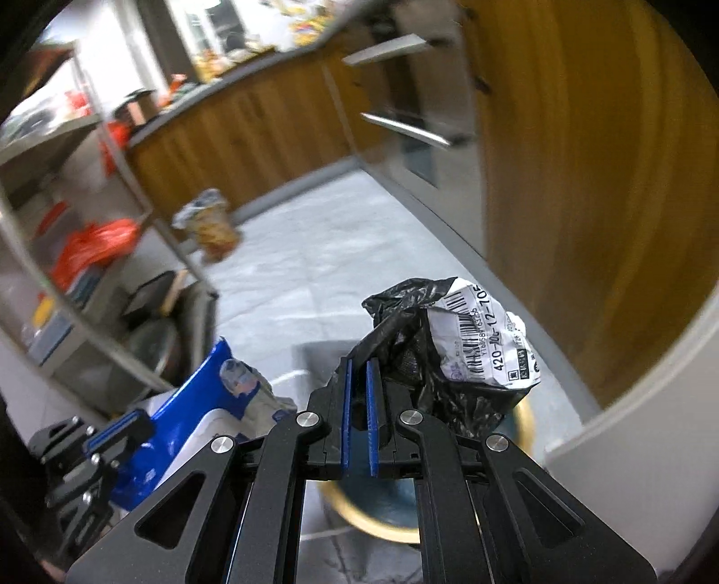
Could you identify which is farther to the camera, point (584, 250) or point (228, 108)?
point (228, 108)

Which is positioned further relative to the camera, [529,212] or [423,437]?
[529,212]

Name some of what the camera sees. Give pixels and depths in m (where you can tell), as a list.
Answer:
- bin [382,526]: 0.216 m
- blue wrapper [197,395]
- black bag [414,359]: 0.121 m

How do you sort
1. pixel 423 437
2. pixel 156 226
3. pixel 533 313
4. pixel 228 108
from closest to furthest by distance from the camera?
pixel 423 437
pixel 533 313
pixel 156 226
pixel 228 108

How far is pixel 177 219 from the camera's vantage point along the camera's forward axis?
3.363 ft

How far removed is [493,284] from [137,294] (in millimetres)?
1278

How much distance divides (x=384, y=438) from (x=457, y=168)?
1.963 ft

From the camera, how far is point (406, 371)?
0.125 meters

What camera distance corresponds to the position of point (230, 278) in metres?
1.114

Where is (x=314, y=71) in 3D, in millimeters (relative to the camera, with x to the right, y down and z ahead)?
(-224, -1106, 1006)

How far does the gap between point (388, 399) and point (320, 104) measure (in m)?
1.470

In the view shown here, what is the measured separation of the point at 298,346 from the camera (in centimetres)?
45.3

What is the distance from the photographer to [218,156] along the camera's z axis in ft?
3.765

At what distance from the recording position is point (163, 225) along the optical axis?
782 mm

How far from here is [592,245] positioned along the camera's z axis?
0.266 meters

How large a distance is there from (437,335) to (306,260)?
95.1 cm

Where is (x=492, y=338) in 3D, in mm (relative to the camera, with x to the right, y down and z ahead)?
(61, 19, 117)

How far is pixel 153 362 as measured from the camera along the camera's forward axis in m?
0.540
